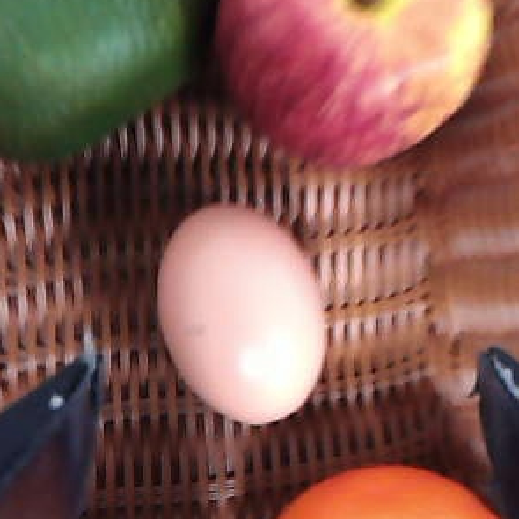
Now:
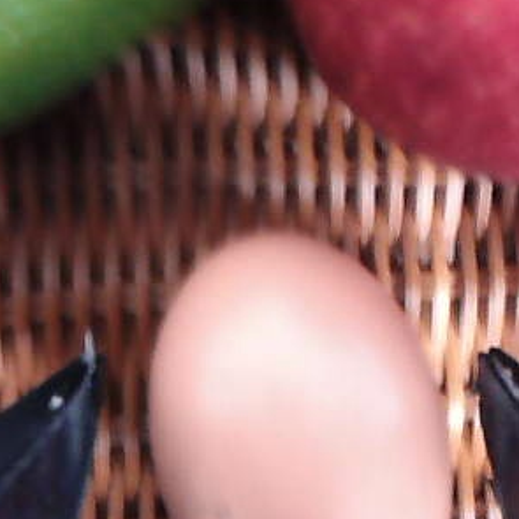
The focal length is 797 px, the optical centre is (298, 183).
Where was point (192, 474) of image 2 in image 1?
[182, 320]
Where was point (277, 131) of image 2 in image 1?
[224, 161]
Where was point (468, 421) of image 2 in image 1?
[344, 329]
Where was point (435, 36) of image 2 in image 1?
[281, 82]
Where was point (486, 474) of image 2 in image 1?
[358, 361]
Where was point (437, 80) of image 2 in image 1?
[285, 102]
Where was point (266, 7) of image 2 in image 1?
[215, 93]
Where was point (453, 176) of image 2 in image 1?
[325, 183]
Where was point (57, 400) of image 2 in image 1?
on the gripper
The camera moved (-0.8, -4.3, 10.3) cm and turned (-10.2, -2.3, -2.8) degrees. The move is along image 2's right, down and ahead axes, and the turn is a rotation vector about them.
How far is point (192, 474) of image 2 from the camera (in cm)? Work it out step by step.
In image 1: (182, 320)
Lens distortion: small
Corrected for the turn = (182, 320) rotated by (10.2, 2.3, 2.8) degrees = (213, 172)
Shift in y = 172 - 474 = -302 px
Pixels from centre = 172 - 183 = -11 px
Depth = (focal length * move down - pixels from centre * move ahead) / shift = (797 * (-4.3) - (-11) * 10.3) / (-302) = (-3427.1 - (-113.3)) / (-302) = -3313.8 / (-302) = 11.0 cm
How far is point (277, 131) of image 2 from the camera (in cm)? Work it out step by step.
In image 1: (224, 161)
Lens distortion: small
Corrected for the turn = (224, 161) rotated by (10.2, 2.3, 2.8) degrees = (260, 14)
Shift in y = 14 - 131 = -117 px
Pixels from centre = 14 - 183 = -169 px
Depth = (focal length * move down - pixels from centre * move ahead) / shift = (797 * (-4.3) - (-169) * 10.3) / (-117) = (-3427.1 - (-1740.7)) / (-117) = -1686.4 / (-117) = 14.4 cm
